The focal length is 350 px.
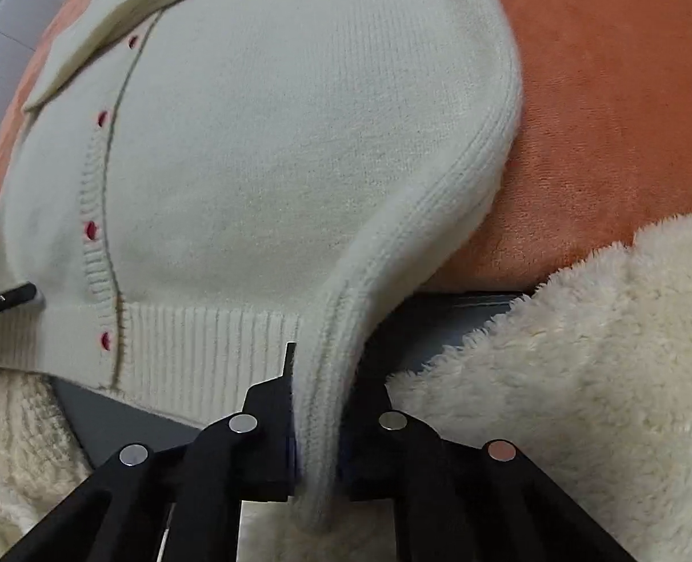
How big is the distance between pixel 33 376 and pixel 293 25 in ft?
1.17

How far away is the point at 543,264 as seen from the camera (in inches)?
4.63

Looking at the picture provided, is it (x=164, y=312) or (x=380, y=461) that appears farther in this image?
(x=164, y=312)

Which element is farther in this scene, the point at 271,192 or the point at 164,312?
the point at 164,312

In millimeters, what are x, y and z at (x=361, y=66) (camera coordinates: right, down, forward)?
(8, -92, 133)

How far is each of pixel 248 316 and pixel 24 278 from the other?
0.28 meters

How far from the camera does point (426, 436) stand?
3.09 inches

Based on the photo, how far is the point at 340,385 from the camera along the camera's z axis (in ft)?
0.30

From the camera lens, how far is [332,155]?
13.7 centimetres

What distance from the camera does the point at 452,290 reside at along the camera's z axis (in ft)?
0.45

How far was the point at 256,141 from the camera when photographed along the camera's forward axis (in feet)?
0.49

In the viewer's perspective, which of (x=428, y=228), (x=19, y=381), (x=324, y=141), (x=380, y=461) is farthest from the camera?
(x=19, y=381)

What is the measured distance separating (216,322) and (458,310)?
0.11m

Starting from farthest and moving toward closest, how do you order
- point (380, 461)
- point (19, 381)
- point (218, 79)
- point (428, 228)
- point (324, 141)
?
1. point (19, 381)
2. point (218, 79)
3. point (324, 141)
4. point (428, 228)
5. point (380, 461)

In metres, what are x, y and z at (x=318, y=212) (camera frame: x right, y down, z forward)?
(-0.011, -0.027, 0.140)

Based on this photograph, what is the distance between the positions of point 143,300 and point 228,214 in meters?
0.08

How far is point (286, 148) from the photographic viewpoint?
144mm

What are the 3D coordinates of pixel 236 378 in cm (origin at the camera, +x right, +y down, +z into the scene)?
(-4.9, 4.5, 15.1)

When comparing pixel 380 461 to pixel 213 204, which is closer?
pixel 380 461

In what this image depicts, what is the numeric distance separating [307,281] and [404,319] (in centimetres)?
4.3

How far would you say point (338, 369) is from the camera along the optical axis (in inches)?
3.68

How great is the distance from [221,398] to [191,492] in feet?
0.33

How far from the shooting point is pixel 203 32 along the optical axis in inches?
6.88
